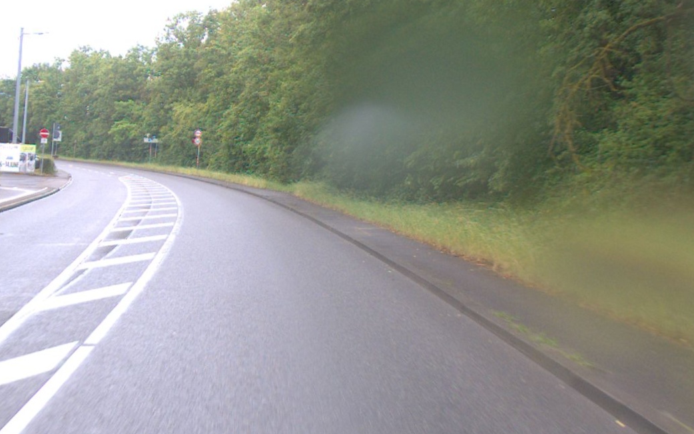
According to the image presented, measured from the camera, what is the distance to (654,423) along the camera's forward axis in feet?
21.2

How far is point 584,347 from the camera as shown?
8932 mm

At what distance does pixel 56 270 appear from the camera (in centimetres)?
1515

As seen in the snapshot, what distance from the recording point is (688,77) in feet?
57.7

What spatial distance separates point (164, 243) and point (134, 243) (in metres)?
0.56

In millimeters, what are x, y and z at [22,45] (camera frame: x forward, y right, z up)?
(70700, -21644, 10886)

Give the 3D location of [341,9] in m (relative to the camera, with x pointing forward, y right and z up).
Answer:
(37.17, -0.19, 6.90)

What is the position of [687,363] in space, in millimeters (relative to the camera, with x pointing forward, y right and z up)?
(8354, 2590, -1057)

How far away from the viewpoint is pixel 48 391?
23.9 feet

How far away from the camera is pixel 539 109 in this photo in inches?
1068

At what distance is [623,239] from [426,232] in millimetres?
4039

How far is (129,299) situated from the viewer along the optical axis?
1231cm

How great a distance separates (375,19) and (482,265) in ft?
72.9

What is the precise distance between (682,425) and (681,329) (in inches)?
139

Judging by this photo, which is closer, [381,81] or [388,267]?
[388,267]

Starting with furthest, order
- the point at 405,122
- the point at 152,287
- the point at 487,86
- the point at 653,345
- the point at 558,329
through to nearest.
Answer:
the point at 405,122 > the point at 487,86 > the point at 152,287 > the point at 558,329 > the point at 653,345

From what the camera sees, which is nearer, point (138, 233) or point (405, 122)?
point (138, 233)

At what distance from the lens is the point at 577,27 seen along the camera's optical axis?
22.8 metres

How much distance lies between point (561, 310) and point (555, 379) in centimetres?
319

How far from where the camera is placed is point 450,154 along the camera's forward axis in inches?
1253

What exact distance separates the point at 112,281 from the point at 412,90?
21.3 metres

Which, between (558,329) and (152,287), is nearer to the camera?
(558,329)

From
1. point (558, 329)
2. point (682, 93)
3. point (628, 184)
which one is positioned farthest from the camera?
point (628, 184)
